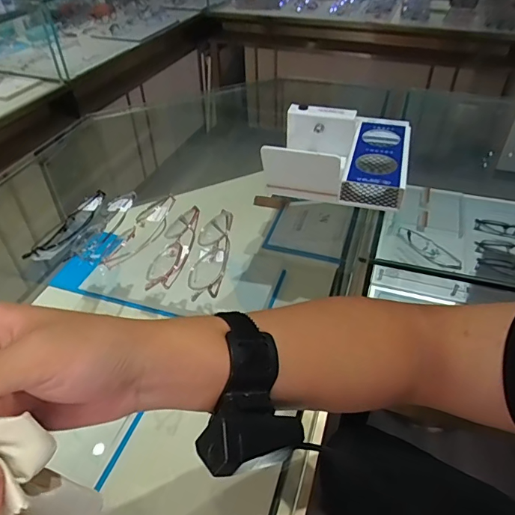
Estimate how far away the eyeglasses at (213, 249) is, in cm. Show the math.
Edges: (221, 211), (199, 296)
Actual size ≈ 10.5 cm
Size in the image = √((221 − 199)² + (296 − 211)²) = 88 px
Focal length ≈ 430 px
Depth = focal length × actual size / size in the image = 430 × 10.5 / 88 = 51.3 cm
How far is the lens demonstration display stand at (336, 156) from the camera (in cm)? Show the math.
Edges: (261, 147), (408, 167)
Actual size ≈ 21.6 cm
Size in the image = √((408 − 261)² + (167 − 147)²) = 148 px
Depth = focal length × actual size / size in the image = 430 × 21.6 / 148 = 62.8 cm
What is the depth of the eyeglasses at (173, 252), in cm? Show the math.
Edges: (195, 205), (157, 285)
Actual size ≈ 10.5 cm
Size in the image = √((195 − 157)² + (285 − 205)²) = 89 px
Depth = focal length × actual size / size in the image = 430 × 10.5 / 89 = 50.7 cm
